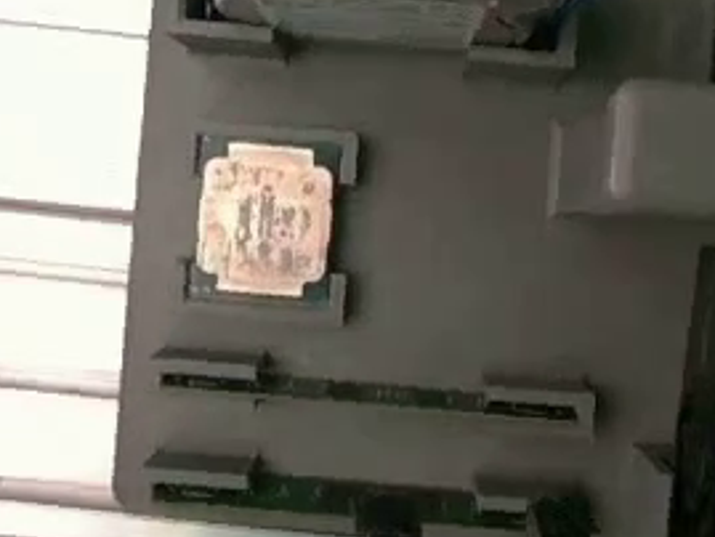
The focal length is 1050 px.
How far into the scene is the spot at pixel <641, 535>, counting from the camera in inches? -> Approx. 14.0 inches.
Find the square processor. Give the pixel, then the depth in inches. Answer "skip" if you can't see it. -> <267, 219>, 13.6 inches
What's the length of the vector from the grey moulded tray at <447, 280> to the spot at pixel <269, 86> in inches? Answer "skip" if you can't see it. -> Approx. 3.5 inches.
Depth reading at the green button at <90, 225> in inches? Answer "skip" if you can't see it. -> skip
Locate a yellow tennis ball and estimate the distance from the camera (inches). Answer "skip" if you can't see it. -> skip
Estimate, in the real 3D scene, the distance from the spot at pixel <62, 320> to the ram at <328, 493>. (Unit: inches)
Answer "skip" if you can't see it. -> Approx. 4.3 inches.
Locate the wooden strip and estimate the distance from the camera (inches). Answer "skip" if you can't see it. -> skip
